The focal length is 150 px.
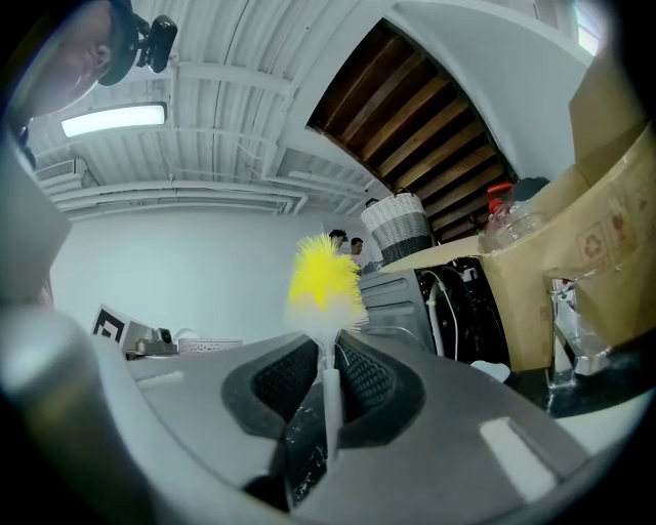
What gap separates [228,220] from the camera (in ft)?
6.325

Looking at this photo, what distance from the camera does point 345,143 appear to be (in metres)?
1.460

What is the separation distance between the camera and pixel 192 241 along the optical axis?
1591 mm

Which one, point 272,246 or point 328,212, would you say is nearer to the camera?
point 272,246

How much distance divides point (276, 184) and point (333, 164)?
85.3 centimetres

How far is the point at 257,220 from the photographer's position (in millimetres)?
2161

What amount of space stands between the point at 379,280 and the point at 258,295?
1642 millimetres

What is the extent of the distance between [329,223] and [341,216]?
38.7cm

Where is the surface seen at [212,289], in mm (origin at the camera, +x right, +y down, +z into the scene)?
(-1366, 384, 1561)

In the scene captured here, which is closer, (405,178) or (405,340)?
(405,340)

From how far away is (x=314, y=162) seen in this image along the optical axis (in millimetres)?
1898

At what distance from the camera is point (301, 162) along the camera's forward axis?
184.8 centimetres

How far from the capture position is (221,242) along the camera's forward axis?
180.0cm

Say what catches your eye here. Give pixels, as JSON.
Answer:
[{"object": "brush", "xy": [325, 292]}]

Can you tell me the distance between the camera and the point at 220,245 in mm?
1779

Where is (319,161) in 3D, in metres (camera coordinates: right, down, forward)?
(-0.123, -1.294, 1.897)

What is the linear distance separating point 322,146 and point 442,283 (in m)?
1.787

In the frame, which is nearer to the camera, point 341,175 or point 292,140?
point 292,140
